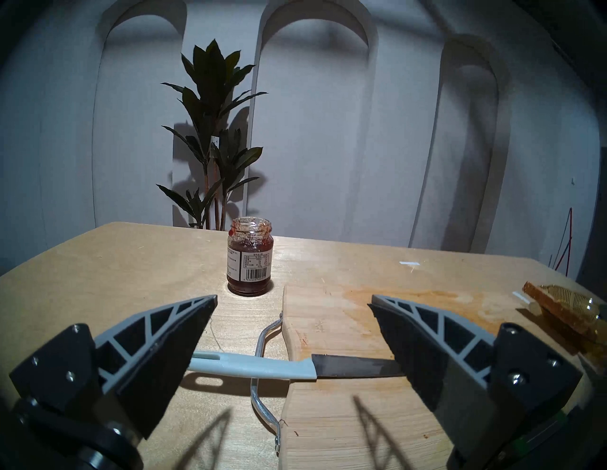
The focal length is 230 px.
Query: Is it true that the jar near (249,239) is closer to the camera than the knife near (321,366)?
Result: No
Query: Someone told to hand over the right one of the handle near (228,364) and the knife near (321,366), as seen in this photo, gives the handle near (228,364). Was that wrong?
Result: Yes
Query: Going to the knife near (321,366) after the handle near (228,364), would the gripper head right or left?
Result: Right
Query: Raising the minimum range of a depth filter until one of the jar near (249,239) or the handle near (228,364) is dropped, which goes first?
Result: The handle
